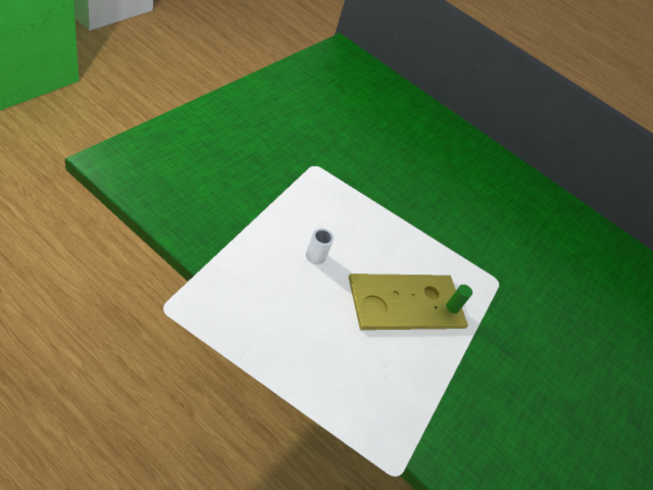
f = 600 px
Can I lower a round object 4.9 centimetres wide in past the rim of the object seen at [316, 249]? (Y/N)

N

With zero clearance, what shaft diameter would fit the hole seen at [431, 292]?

2.6 centimetres

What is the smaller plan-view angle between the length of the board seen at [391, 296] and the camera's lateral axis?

10°

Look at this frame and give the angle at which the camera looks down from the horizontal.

48°

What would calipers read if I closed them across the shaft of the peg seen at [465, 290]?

2.4 centimetres

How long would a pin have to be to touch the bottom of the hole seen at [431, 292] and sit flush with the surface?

0.9 centimetres

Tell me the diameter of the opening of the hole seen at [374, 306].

4.0 centimetres

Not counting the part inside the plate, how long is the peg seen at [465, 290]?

4.8 centimetres

